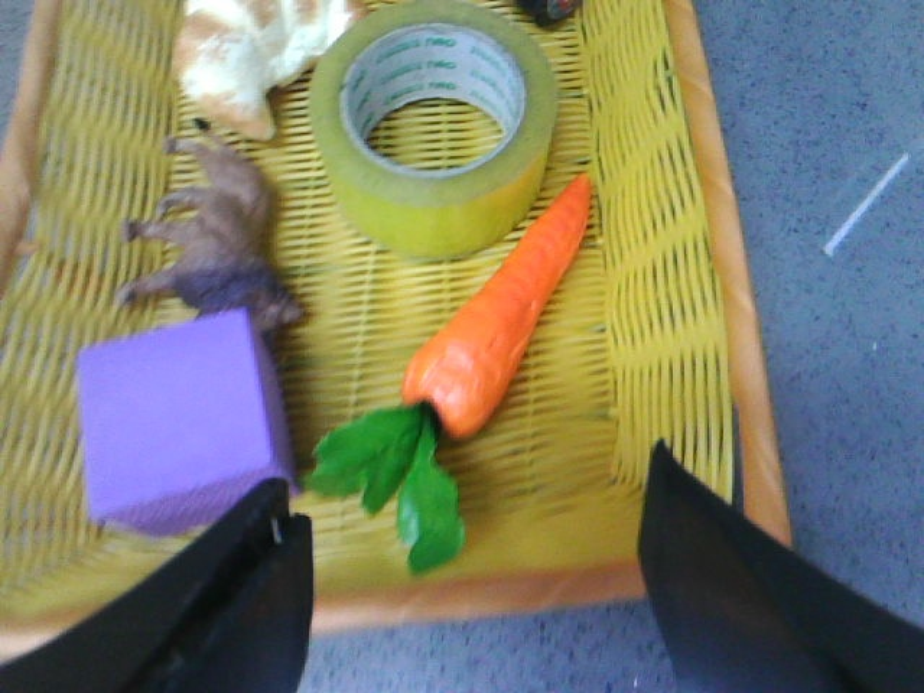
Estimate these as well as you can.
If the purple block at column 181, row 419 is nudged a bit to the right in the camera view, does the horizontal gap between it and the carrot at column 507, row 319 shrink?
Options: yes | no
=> yes
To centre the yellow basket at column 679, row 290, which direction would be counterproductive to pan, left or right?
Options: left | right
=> left
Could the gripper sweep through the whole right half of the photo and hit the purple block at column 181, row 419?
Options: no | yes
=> no
